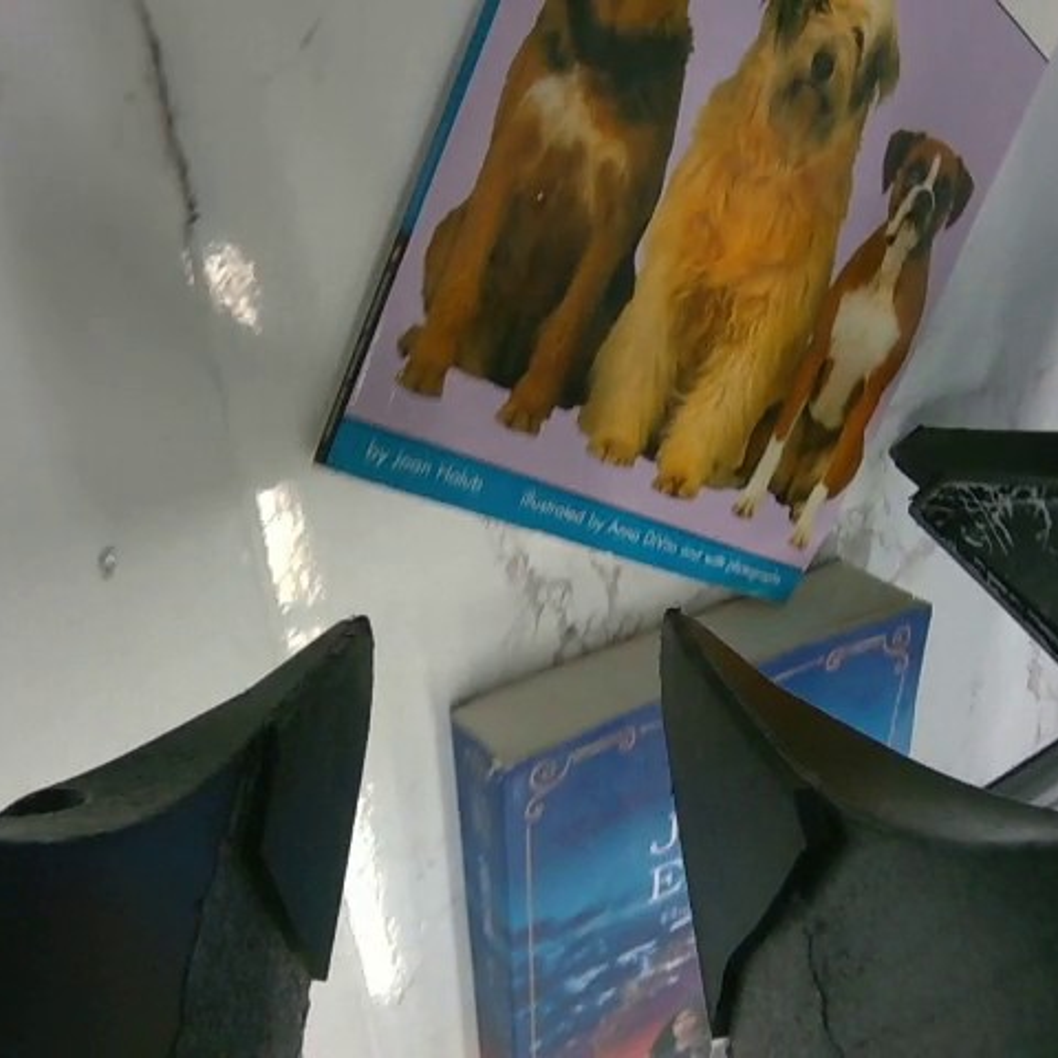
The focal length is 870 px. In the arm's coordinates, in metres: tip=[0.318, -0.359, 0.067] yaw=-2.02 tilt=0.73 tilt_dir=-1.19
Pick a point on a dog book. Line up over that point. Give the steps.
Dog book: at (688, 265)
Going straight down, the gripper lands at: (387, 539)
Error right in the image ~ 0.074 m
Error up in the image ~ 0.057 m
Image right, in the arm's axes = (cos(yaw), sin(yaw)) = (cos(-2.02), sin(-2.02)) = (-0.434, -0.901)
Image up, in the arm's axes = (-sin(yaw), cos(yaw)) = (0.901, -0.434)
Move = error right * image right + error up * image up = 0.074 * (-0.434, -0.901) + 0.057 * (0.901, -0.434) = (0.019, -0.091) m
Target = tip + move = (0.318, -0.359) + (0.019, -0.091) = (0.337, -0.450) m
Length of the move = sqrt(0.019**2 + (-0.091)**2) = 0.093 m
Lined up before the move (within 0.02 m)? 0.093 >= 0.02, so no
